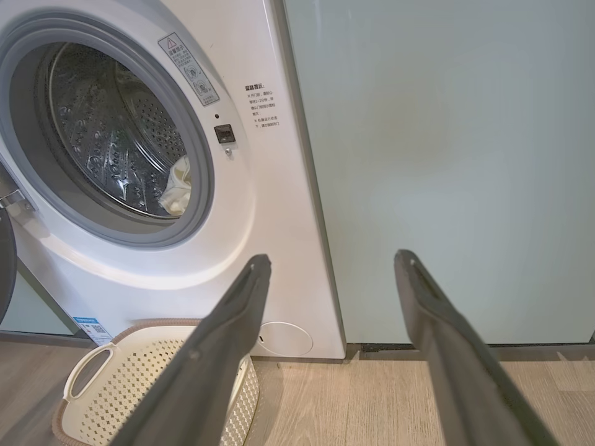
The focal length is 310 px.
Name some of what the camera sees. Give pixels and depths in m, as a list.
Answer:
- pale clothes [176,188]: 0.618 m
- white washing machine [248,235]: 0.456 m
- cream basket [124,378]: 0.610 m

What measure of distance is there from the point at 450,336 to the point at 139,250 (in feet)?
1.876

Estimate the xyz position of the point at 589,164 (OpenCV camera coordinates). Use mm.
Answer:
(331, -67, 301)

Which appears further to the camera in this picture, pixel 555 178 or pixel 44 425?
pixel 44 425

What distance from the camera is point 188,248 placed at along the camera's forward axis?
1.711ft

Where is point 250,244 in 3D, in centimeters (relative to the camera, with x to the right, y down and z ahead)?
(-6.9, 3.3, 46.2)

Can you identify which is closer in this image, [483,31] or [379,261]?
[483,31]

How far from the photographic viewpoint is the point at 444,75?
0.288 meters

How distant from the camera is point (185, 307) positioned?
0.589m

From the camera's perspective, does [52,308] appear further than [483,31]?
Yes

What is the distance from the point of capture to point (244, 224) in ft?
1.510

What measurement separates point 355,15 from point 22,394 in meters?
1.048

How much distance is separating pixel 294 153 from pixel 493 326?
0.420m

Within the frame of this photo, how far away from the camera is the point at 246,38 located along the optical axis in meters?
0.308

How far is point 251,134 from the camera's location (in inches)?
14.28

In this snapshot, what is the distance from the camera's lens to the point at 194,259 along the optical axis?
53.1 centimetres

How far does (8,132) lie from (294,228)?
1.433ft

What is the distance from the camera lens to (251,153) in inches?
15.42
